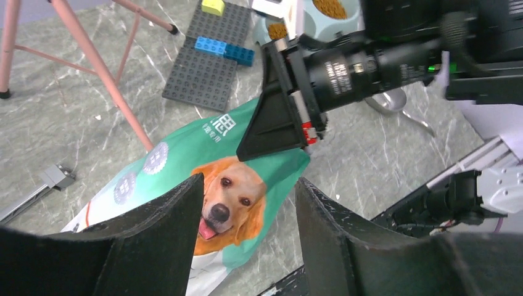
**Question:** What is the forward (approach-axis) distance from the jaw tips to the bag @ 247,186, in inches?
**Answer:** 2.7 in along the approach axis.

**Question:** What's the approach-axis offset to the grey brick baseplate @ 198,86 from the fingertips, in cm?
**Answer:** The grey brick baseplate @ 198,86 is 37.1 cm ahead.

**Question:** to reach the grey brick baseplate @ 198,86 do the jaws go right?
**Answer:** no

